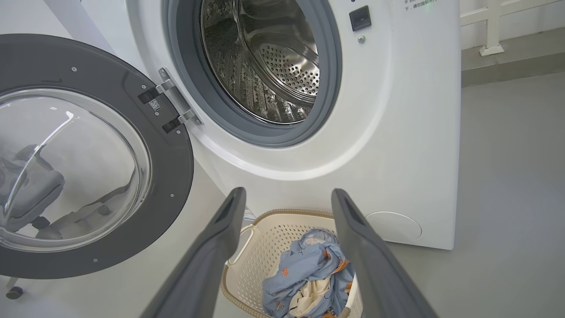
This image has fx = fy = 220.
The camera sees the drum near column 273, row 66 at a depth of 26.4 in.
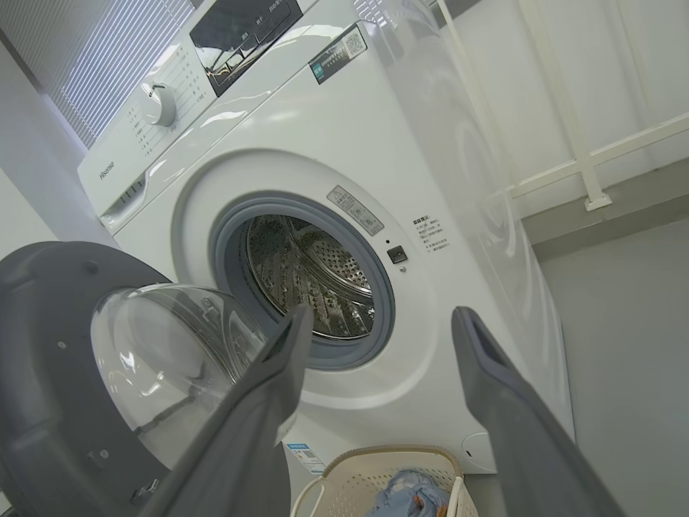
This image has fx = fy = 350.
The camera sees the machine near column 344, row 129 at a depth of 15.1 in.
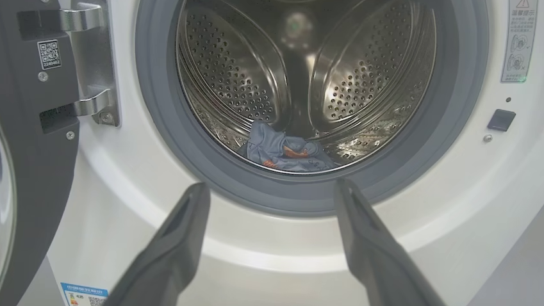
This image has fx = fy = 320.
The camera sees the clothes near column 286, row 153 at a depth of 19.4 in.
